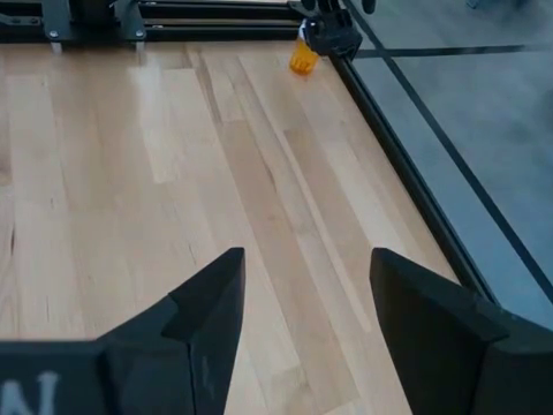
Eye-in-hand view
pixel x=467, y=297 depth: 0.077m
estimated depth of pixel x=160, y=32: 0.547m
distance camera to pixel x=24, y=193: 0.389m
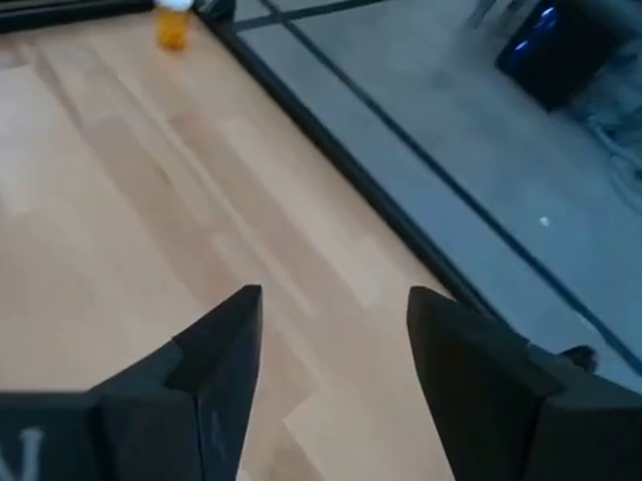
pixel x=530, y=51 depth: 2.530m
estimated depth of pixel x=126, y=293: 0.378m
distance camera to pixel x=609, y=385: 0.066m
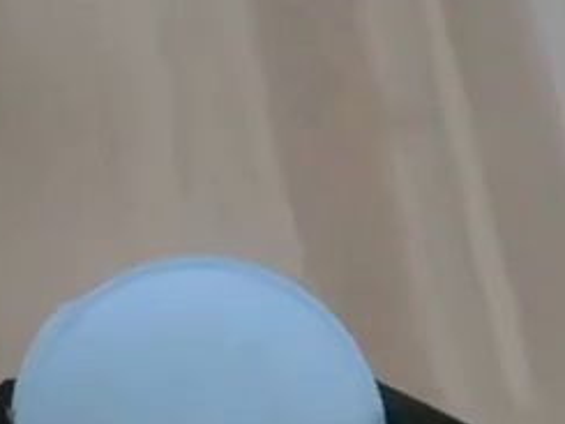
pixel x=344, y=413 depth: 0.092m
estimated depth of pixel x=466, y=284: 0.348m
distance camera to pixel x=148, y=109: 0.317m
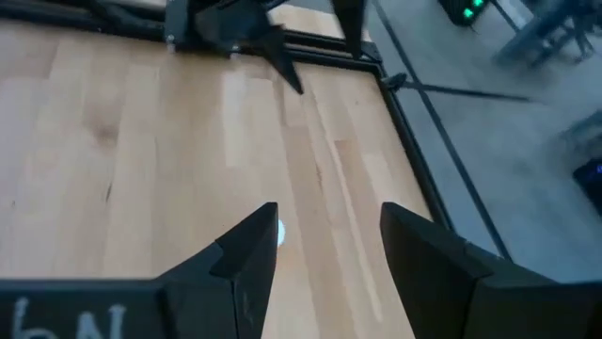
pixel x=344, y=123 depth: 0.571m
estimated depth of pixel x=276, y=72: 0.580m
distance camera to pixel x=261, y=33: 0.237m
